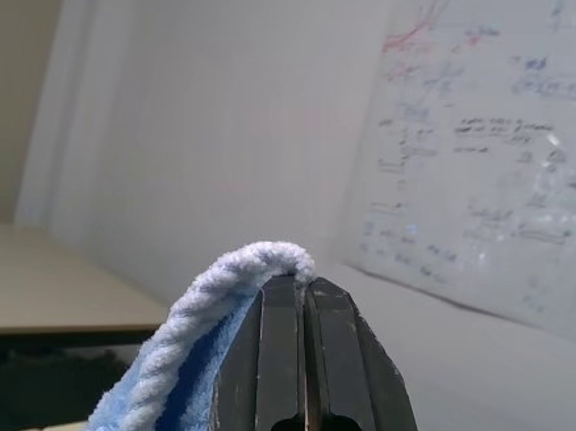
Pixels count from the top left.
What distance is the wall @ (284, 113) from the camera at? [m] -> Maybe 1.693m.
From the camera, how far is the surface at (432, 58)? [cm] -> 142.0cm, roughly.
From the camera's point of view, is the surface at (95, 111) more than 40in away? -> yes
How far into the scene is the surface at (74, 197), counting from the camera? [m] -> Its depth is about 2.229m.
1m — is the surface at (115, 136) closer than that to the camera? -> no
